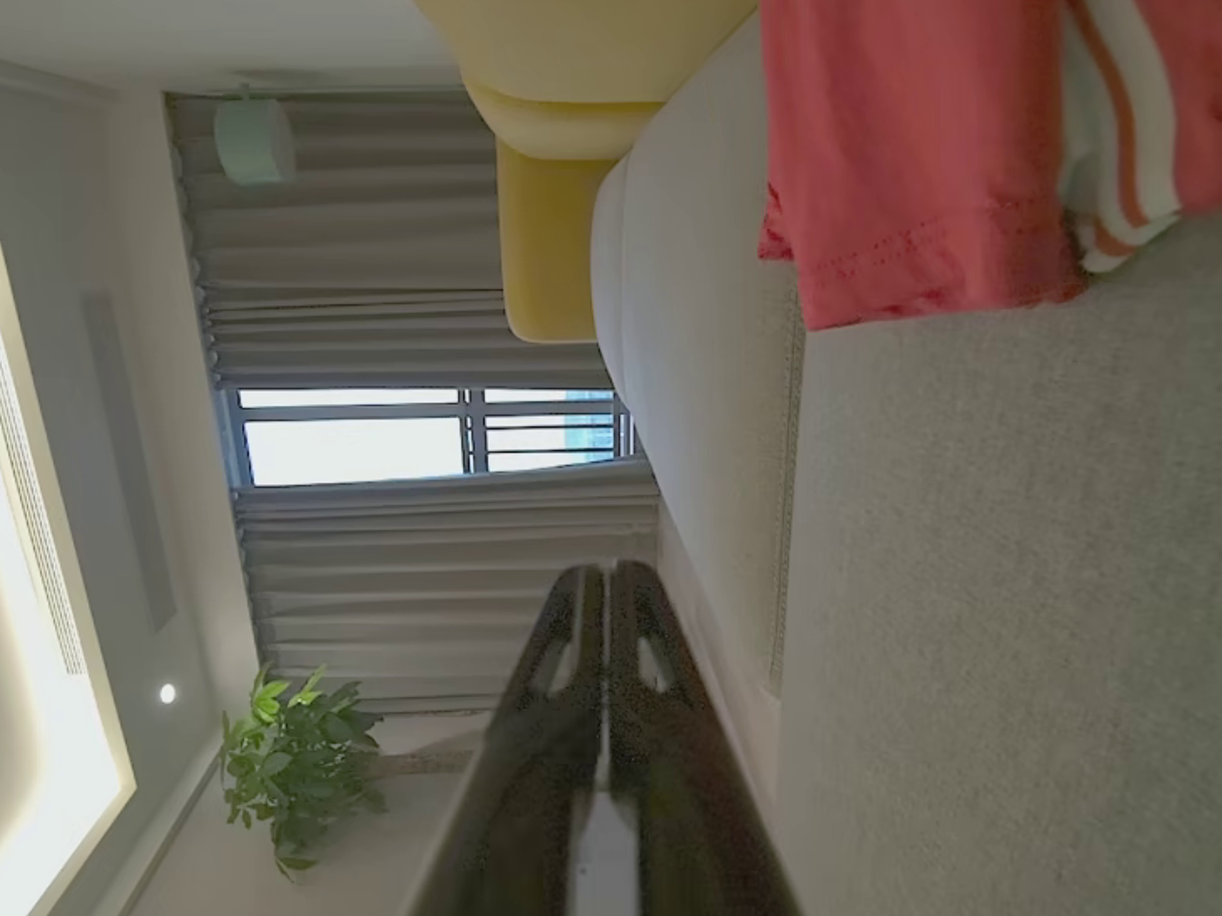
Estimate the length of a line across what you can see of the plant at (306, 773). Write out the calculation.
True size ≈ 57.8 cm
Endpoints: (223, 779), (367, 769)
Size in the image = √((367 − 223)² + (779 − 769)²) = 144 px
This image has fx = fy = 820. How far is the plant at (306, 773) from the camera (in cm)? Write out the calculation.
Distance = focal length × true size ÷ size in the image = 820 × 57.8 ÷ 144 = 329.1 cm
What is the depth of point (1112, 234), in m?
0.15
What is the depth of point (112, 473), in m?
3.39
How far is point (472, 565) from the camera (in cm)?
408.3
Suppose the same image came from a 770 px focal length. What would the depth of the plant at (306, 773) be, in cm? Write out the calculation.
Distance = focal length × true size ÷ size in the image = 770 × 57.8 ÷ 144 = 309.1 cm
